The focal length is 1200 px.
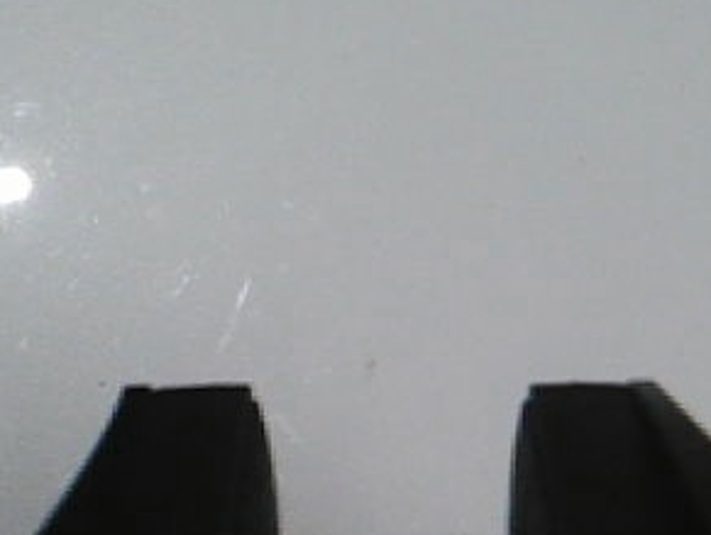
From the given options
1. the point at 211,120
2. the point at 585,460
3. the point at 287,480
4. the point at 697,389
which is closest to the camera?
the point at 585,460

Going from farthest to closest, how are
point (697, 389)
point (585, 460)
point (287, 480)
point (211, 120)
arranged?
point (211, 120), point (697, 389), point (287, 480), point (585, 460)

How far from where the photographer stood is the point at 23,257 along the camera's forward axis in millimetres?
369

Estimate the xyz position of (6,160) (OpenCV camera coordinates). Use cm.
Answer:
(-11.2, -3.5, 38.5)

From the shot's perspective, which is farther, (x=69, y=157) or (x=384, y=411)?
(x=69, y=157)

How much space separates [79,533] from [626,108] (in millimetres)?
350

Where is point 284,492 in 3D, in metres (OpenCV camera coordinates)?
(-0.019, 0.061, 0.339)

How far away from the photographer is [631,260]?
15.14 inches

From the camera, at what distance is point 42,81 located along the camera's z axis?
40.0cm

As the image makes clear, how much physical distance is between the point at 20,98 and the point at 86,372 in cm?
10.1

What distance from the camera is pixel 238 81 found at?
40.6 centimetres

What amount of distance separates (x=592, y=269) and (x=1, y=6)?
8.68 inches

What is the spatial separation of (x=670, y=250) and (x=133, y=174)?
0.174 metres

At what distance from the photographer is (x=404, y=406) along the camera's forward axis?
1.169ft

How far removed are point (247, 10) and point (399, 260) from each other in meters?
0.111

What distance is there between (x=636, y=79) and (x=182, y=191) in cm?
16.4

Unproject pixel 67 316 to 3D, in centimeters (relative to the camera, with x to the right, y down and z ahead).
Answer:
(-8.6, 1.4, 36.1)

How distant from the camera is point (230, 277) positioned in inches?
14.62

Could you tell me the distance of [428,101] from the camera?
0.408m

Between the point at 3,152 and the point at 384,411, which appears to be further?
the point at 3,152

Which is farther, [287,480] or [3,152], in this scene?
[3,152]

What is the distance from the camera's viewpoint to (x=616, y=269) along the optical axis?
1.256 feet

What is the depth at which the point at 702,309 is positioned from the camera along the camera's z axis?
0.379m
